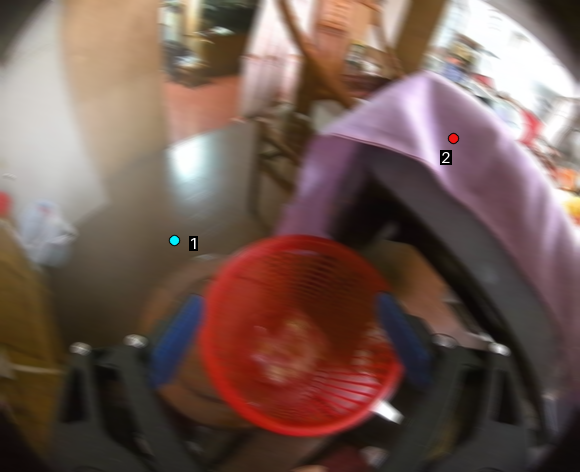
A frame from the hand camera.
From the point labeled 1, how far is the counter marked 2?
Taking depth into account, the point labeled 1 and the counter marked 2 are 0.928 m apart.

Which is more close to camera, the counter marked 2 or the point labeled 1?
Of the two, the counter marked 2 and the point labeled 1, the one nearest the camera is the counter marked 2.

